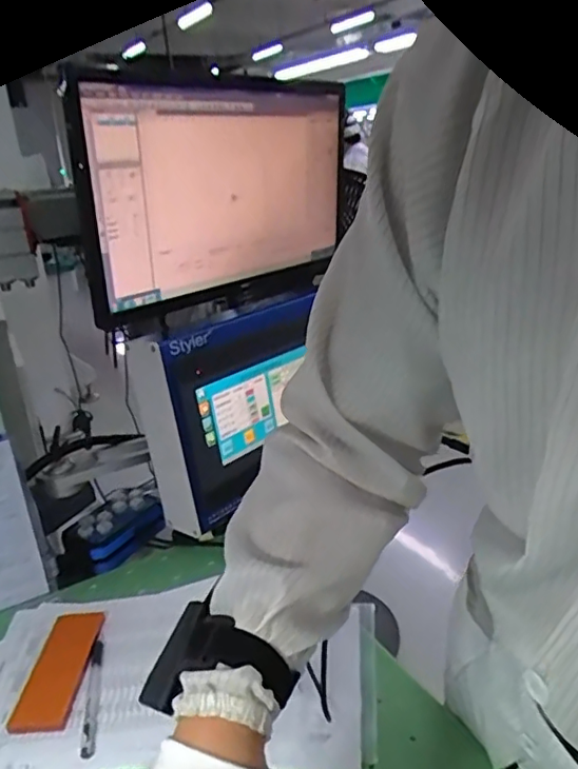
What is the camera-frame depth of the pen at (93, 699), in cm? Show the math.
Edges: (98, 639), (87, 759)
Actual span parallel to the image plane ≈ 12.4 cm
Span in the image = √((98 − 87)² + (759 − 639)²) = 121 px
Focal length ≈ 600 px
Distance from the camera = focal length × actual span ÷ span in the image = 600 × 12.4 ÷ 121 = 61.5 cm
